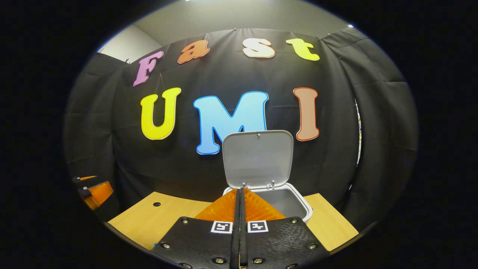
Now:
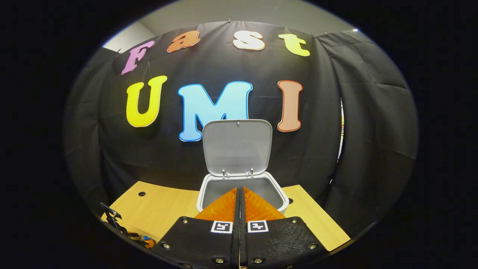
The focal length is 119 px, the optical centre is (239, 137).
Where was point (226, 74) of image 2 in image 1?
[240, 85]
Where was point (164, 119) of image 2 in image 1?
[181, 132]
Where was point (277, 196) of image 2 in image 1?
[299, 207]
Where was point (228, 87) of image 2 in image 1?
[244, 98]
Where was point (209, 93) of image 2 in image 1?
[225, 105]
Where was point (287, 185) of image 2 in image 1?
[307, 194]
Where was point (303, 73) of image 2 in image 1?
[316, 78]
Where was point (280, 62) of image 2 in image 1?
[292, 69]
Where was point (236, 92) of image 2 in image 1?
[252, 103]
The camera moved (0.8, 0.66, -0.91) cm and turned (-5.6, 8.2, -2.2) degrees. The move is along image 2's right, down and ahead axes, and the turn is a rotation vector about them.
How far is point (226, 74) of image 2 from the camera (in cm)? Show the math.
Match in image 1: (240, 85)
Lens distortion: too large to triangulate
Depth ~ 48.3 cm
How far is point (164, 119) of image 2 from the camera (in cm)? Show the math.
Match in image 1: (181, 132)
Lens distortion: too large to triangulate
Depth ~ 49.5 cm
